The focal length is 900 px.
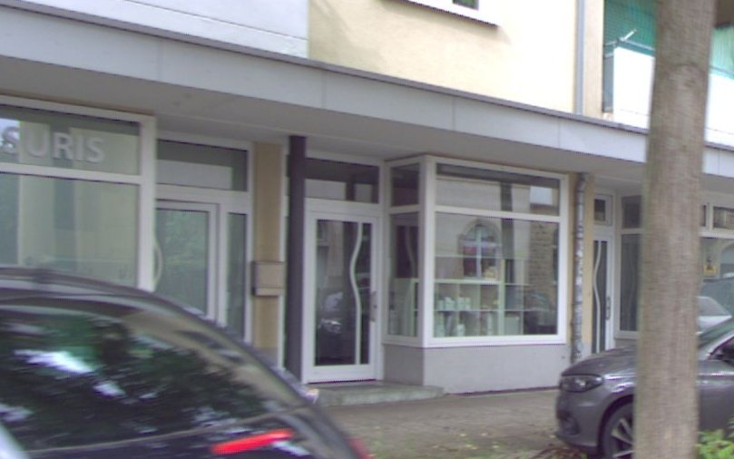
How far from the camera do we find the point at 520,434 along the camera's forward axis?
8.08 meters

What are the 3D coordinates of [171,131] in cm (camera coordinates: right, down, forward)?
(-211, -102, 1058)

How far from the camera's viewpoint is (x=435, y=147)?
439 inches

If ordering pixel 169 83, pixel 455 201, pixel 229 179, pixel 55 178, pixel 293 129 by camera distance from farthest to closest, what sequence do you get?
pixel 455 201 > pixel 229 179 > pixel 293 129 > pixel 55 178 > pixel 169 83

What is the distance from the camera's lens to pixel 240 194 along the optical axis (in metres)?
11.0

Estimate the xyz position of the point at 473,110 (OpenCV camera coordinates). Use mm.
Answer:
(1164, -1232, 9726)

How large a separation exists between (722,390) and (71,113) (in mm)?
6703

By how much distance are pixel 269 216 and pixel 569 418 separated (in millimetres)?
5129

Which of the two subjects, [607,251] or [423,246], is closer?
[423,246]

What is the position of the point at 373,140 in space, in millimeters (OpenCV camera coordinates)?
(113, -998, 10824)

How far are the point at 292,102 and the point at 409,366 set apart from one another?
394cm

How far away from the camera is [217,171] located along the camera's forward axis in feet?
35.7

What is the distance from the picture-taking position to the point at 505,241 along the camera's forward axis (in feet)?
40.4

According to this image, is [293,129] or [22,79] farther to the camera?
[293,129]

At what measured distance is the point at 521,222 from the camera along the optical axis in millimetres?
12489

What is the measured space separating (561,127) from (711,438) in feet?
16.0

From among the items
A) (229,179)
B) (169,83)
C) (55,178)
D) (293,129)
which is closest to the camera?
(169,83)

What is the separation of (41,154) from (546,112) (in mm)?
5228

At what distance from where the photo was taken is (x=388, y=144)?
1100 centimetres

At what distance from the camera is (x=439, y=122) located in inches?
373

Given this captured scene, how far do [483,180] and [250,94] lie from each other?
6.13 m

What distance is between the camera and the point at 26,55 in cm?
747

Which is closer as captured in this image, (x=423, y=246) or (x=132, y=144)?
(x=132, y=144)
